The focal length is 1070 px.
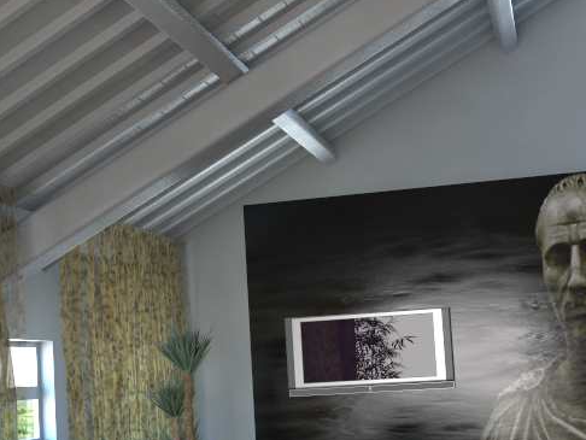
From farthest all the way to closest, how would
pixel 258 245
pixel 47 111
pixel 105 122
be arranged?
pixel 258 245 → pixel 105 122 → pixel 47 111

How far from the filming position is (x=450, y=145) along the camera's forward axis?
406 inches

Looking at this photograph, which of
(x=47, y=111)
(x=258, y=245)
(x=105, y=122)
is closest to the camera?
(x=47, y=111)

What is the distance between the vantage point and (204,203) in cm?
1029

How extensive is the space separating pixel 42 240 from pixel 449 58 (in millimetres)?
4563

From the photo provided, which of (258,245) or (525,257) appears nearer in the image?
(525,257)

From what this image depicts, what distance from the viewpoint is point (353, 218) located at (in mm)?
8728

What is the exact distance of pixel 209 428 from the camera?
10531mm

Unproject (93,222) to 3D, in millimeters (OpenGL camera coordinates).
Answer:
(-1415, -19, -7588)

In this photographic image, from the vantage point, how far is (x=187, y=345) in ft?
24.5

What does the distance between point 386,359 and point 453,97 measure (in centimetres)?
308

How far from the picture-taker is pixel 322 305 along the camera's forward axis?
870cm

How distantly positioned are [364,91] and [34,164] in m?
3.56

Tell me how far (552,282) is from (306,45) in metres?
2.72

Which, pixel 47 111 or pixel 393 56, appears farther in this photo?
pixel 393 56

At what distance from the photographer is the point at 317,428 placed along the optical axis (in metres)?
8.57

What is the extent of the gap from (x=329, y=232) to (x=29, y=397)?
3.12m

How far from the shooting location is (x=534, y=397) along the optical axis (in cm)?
820

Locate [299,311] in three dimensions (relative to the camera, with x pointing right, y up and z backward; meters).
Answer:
(0.05, -0.75, -8.74)

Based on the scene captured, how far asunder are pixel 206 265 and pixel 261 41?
11.9 ft

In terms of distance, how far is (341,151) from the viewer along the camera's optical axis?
34.7 ft

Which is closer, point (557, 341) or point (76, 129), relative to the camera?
point (76, 129)

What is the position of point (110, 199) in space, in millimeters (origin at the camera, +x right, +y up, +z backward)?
(-1285, 142, -7535)
